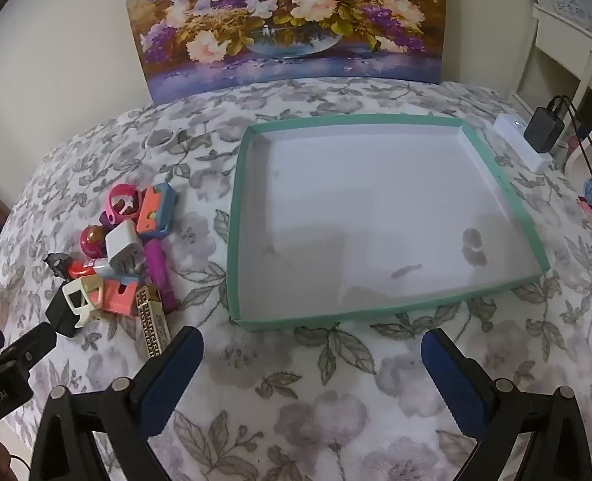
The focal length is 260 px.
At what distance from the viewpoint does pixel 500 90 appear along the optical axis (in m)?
0.430

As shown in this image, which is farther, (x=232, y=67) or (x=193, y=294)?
(x=232, y=67)

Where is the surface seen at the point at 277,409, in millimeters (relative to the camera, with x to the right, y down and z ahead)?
(-15, 124, 165)

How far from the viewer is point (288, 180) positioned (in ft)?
0.905

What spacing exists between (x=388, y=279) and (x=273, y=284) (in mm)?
96

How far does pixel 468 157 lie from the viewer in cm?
27.8

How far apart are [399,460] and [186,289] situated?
0.760 ft

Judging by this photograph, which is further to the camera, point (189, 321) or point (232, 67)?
point (232, 67)

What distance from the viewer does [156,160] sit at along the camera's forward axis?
1.071ft

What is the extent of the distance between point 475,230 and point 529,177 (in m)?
0.179

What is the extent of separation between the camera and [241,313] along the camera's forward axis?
207 millimetres

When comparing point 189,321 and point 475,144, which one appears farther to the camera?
point 475,144

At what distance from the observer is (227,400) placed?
0.561ft

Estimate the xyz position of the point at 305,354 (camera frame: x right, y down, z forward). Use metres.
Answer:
(0.007, 0.086, 0.186)

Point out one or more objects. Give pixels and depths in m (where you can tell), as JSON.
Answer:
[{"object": "flower painting", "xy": [284, 15]}, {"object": "shallow teal-rimmed tray", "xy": [237, 224], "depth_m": 0.229}]

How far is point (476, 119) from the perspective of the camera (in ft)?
1.081

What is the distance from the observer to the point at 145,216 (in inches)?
9.94

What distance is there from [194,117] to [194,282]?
0.306 metres
